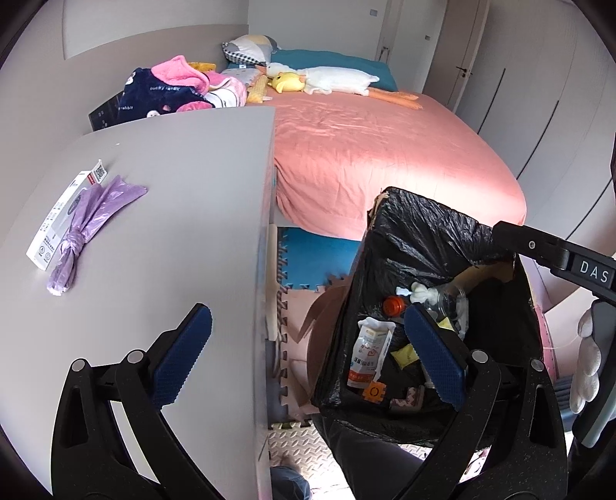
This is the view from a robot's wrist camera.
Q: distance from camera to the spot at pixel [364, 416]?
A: 7.9 in.
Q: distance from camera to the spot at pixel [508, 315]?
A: 12.5 in.
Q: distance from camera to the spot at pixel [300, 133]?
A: 34.9 in.
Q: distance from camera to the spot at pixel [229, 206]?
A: 8.5 in.
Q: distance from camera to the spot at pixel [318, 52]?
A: 56.9 in.
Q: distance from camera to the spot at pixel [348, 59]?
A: 56.7 in.
